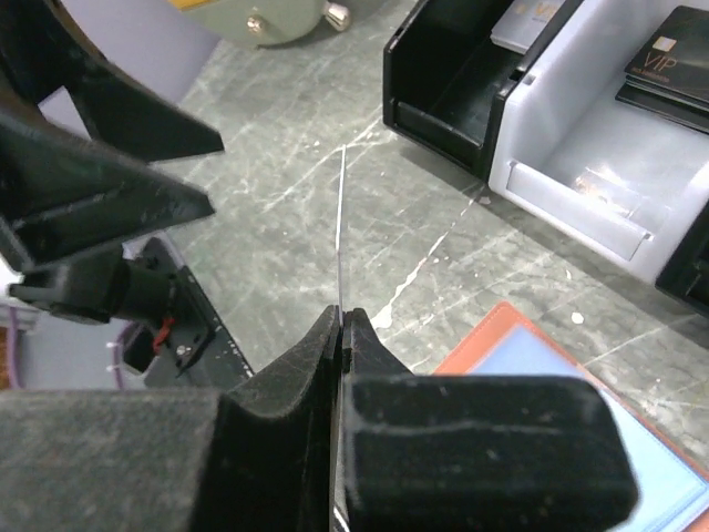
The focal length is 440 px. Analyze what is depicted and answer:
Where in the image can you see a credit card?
[340, 222]

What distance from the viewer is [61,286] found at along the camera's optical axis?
1.281 ft

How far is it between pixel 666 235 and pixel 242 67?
55.0 centimetres

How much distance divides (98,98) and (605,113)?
0.33 m

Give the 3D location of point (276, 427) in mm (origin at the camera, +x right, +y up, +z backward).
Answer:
(-9, -16, -43)

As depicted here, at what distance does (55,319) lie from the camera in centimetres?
66.9

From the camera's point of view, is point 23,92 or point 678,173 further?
point 678,173

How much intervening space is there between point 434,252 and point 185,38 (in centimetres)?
52.3

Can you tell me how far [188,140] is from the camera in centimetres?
27.9

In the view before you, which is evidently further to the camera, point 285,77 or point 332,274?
point 285,77

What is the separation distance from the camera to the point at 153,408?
33 millimetres

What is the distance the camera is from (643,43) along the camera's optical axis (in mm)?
299

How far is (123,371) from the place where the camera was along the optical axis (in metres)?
0.53

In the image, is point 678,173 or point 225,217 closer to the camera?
point 678,173

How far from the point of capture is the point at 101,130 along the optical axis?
26.5 centimetres

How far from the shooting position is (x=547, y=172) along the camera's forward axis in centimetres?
32.0

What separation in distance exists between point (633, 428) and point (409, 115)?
265 mm

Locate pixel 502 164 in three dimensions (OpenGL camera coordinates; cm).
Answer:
(9.3, 6.6, -29.1)
